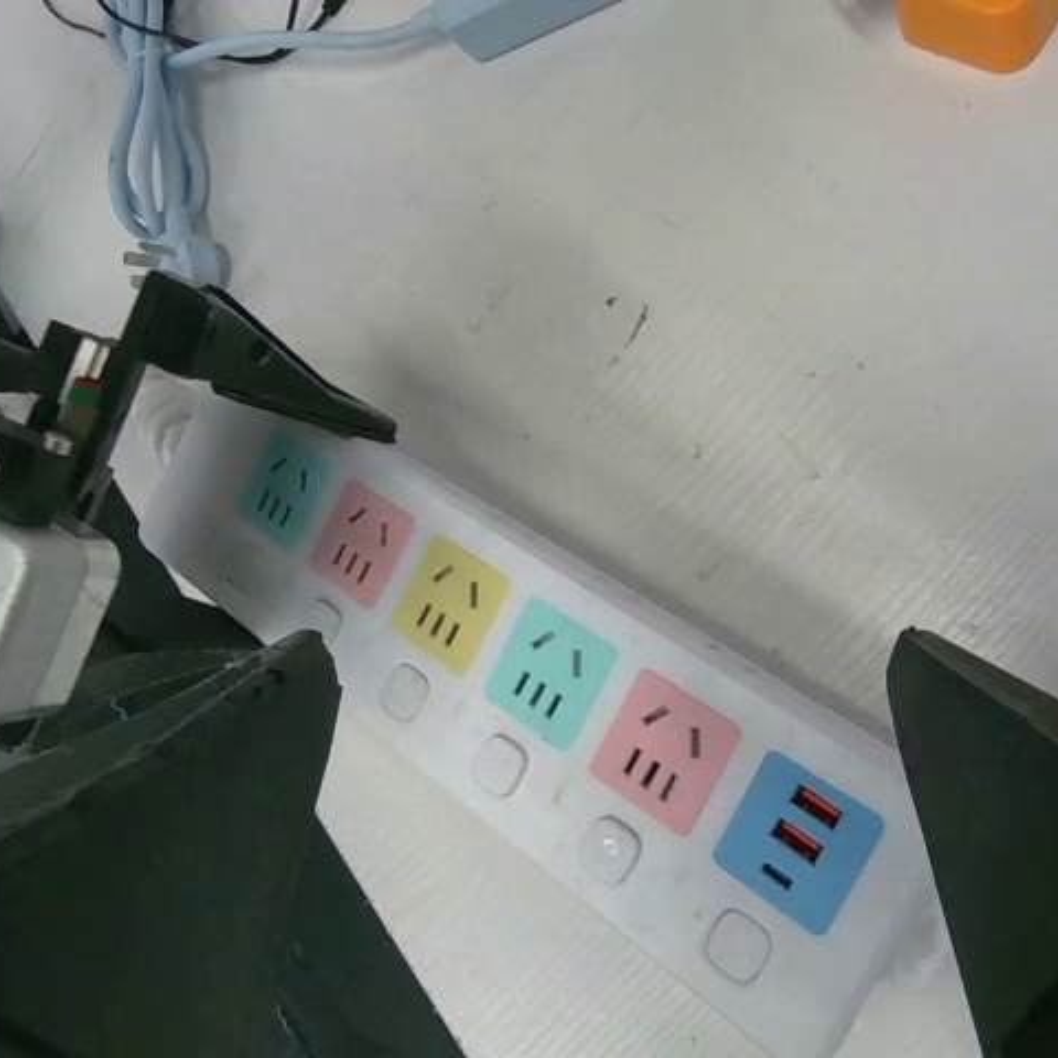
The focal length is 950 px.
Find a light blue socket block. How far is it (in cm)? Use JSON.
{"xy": [818, 891], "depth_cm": 23.2}
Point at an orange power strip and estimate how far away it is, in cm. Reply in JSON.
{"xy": [1008, 42], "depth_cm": 28.5}
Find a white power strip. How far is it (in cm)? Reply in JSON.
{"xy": [682, 787], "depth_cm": 25.2}
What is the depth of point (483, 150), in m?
0.393
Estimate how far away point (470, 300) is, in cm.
38.4
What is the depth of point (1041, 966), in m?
0.097
